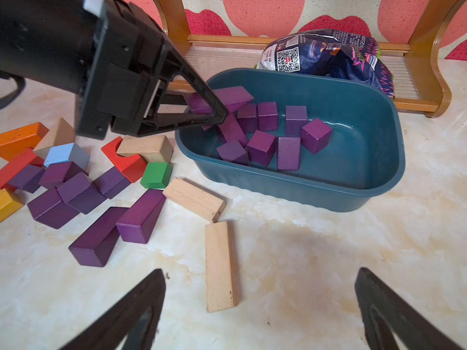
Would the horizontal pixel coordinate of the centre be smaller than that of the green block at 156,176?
No.
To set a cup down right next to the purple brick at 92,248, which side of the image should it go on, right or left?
Left.
